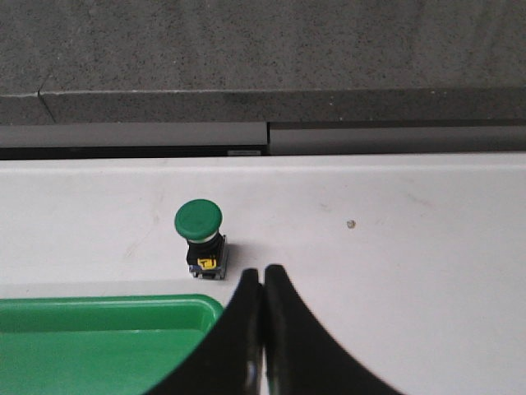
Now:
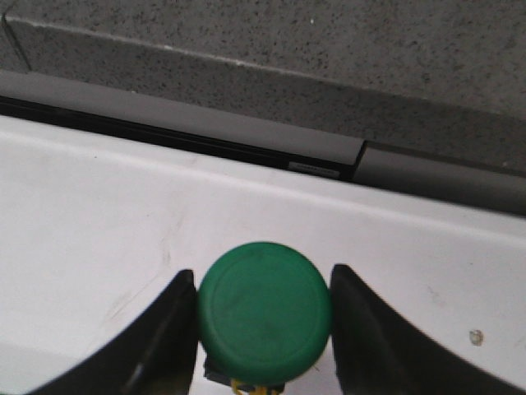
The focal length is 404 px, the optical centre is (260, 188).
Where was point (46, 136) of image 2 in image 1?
[67, 166]
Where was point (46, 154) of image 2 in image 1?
[69, 176]
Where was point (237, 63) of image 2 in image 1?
[175, 91]
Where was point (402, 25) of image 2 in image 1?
[268, 54]
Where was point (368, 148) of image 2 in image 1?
[272, 130]
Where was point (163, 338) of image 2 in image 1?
on the gripper
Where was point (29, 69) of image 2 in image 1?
[54, 122]
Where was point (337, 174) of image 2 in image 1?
[259, 152]
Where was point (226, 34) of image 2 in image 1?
[166, 78]
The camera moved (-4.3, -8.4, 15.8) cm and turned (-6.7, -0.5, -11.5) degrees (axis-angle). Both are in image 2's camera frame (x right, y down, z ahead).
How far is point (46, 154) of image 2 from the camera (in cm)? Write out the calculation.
Same point in image 1: (69, 176)
Lens distortion: small
Without the rotation = (69, 176) rotated by (6.7, 0.5, 11.5) degrees = (81, 91)
Parallax in y = 91 − 154 = -63 px
Pixels from centre = 91 − 188 = -97 px
Depth = (focal length × move down − pixels from centre × move ahead) / parallax = (404 × (-8.4) − (-97) × 15.8) / (-63) = (-3393.6 − (-1532.6)) / (-63) = -1861 / (-63) = 29.5 cm
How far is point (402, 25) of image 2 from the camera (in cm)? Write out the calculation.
Same point in image 1: (268, 54)
Lens distortion: small
Without the rotation = (268, 54) rotated by (6.7, 0.5, 11.5) degrees = (305, 4)
Parallax in x = 305 − 402 = -97 px
Pixels from centre = 305 − 260 = 45 px
Depth = (focal length × move right − pixels from centre × move ahead) / parallax = (404 × (-4.3) − 45 × 15.8) / (-97) = (-1737.2 − 711) / (-97) = -2448.2 / (-97) = 25.2 cm
